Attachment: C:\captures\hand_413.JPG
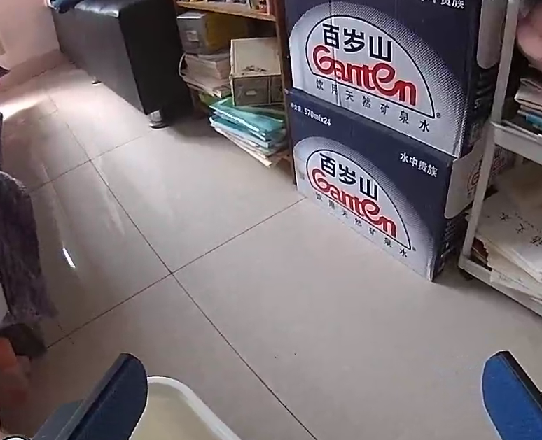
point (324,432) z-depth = 0.521 metres
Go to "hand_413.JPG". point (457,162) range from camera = 0.546 metres
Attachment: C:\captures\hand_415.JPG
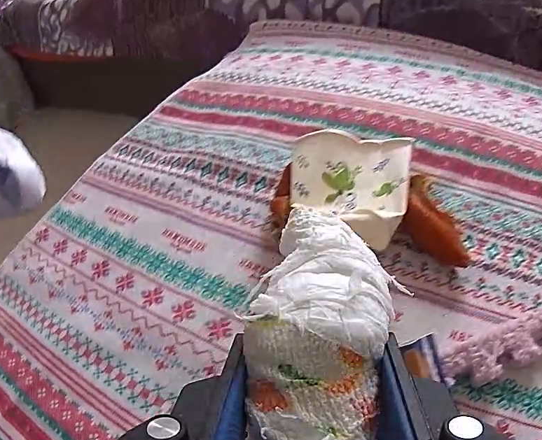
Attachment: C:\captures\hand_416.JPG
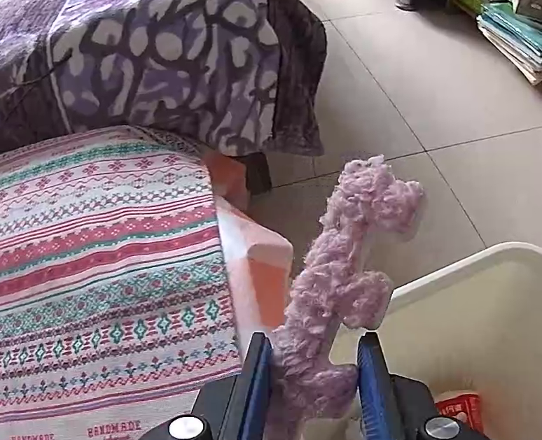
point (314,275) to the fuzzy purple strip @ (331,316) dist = 0.013 metres
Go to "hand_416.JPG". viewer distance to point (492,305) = 0.303 metres
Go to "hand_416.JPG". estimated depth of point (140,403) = 0.250 metres
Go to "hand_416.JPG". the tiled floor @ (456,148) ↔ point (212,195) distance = 0.526 metres
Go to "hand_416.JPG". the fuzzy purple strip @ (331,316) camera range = 0.119 metres
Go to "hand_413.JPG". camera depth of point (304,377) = 0.591 metres
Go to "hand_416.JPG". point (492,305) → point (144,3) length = 0.494 metres
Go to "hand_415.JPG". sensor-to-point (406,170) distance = 0.271 metres
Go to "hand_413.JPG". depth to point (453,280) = 0.687 metres
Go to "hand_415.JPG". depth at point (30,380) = 0.248 metres
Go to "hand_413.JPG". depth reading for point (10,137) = 1.471 metres
